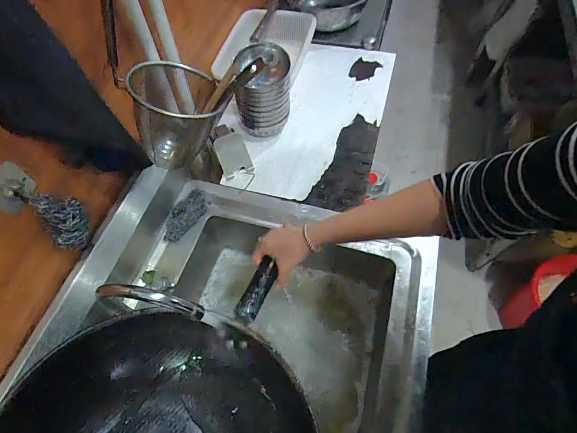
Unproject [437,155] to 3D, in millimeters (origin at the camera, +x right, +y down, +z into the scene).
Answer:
(738, -302, 1701)

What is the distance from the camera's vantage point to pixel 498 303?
51.08 inches

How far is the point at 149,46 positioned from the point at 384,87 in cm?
58.2

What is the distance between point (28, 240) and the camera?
0.434m

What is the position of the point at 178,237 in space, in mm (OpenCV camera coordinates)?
(-226, 43, 661)

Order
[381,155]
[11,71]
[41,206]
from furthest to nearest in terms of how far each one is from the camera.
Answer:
[381,155] > [41,206] > [11,71]

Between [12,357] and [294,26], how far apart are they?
37.11 inches

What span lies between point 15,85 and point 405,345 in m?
0.657

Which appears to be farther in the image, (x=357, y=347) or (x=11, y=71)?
(x=357, y=347)

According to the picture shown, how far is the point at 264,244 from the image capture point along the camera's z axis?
0.532m

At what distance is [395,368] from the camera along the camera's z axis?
54.2 centimetres

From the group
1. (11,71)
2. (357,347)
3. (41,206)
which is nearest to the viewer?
(11,71)

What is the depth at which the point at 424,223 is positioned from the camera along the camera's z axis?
0.454 meters

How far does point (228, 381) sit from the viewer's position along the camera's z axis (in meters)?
0.465

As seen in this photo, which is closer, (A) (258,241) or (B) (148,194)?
(A) (258,241)

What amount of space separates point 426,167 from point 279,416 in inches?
59.52

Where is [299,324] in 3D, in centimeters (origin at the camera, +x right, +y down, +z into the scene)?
(2.5, 24.6, 74.2)

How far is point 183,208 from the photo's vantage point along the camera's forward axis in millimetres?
684

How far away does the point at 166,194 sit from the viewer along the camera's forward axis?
74.6 centimetres

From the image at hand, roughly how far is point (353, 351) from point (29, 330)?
1.981 feet

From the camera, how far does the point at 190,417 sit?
0.431 metres

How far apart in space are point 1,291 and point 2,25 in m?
0.321

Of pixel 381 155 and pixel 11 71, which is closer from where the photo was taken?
pixel 11 71
